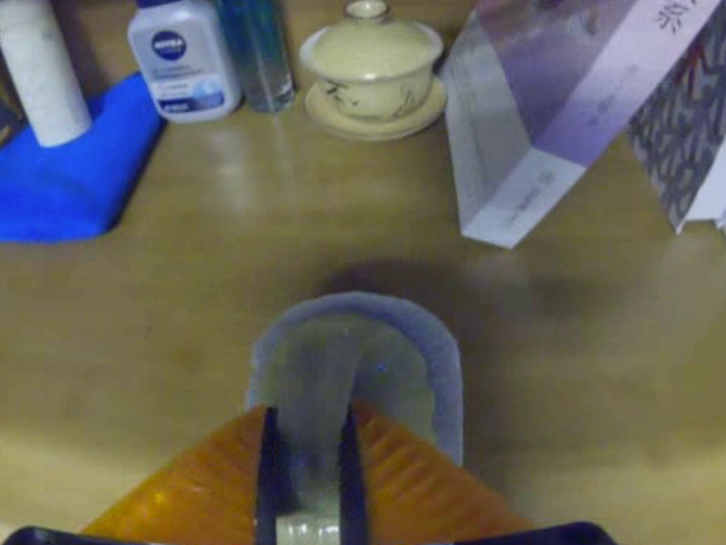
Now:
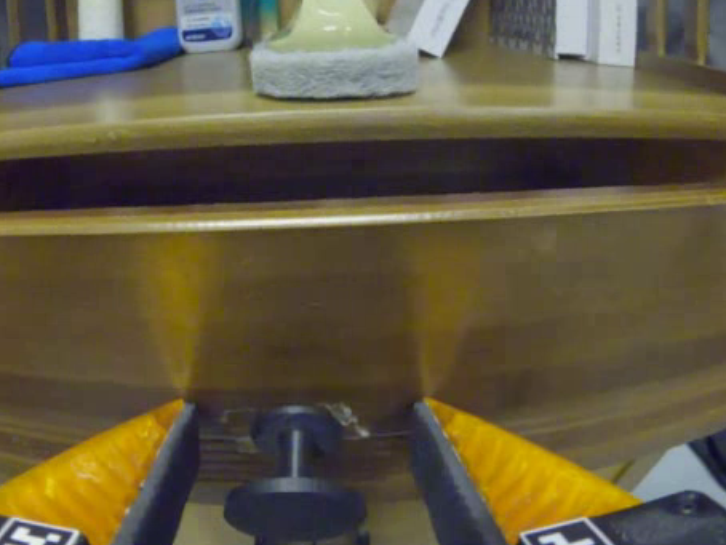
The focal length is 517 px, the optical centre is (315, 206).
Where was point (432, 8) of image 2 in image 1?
[517, 189]
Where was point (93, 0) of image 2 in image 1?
[30, 81]
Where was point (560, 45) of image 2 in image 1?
[694, 211]
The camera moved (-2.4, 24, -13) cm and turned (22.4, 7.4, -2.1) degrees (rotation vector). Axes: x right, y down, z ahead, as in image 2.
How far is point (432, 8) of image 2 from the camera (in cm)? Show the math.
Same point in image 1: (517, 189)
Lens distortion: too large to triangulate
Depth by eye ≈ 33.4 cm
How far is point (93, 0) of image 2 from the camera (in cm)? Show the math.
Same point in image 1: (30, 81)
Lens distortion: too large to triangulate
Depth by eye ≈ 43.0 cm
